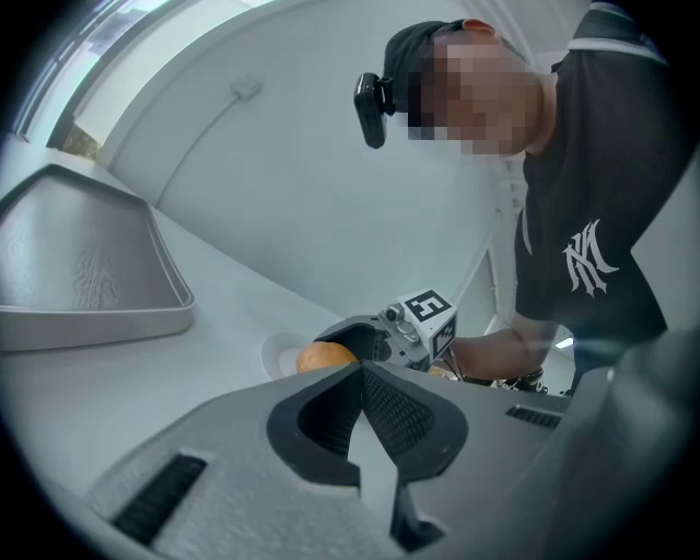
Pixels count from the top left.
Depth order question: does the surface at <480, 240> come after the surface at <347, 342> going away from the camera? Yes
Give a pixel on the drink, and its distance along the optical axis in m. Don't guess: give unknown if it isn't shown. unknown
